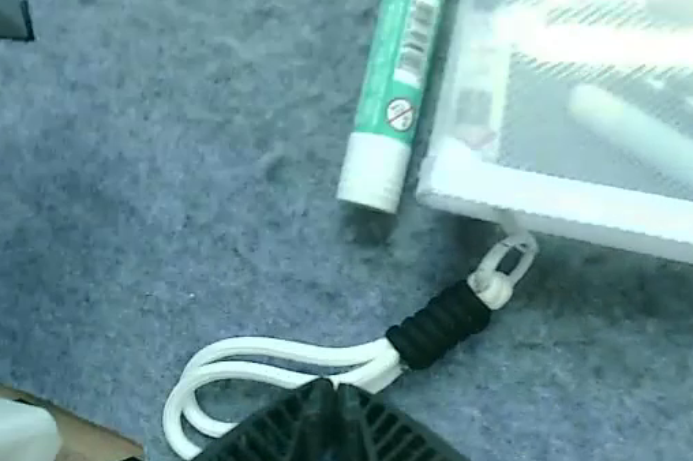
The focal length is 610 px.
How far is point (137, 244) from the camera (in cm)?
22.1
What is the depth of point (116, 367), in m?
0.222
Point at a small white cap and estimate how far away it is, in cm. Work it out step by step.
Pixel: (375, 162)
Opposite edges: (365, 205), (383, 135)
Span in the image = √((383 − 365)² + (205 − 135)²) = 72 px
Physical span ≈ 2.1 cm
Distance from the camera = focal length × physical span ÷ span in the image = 610 × 2.1 ÷ 72 = 17.8 cm
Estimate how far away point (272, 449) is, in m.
0.106
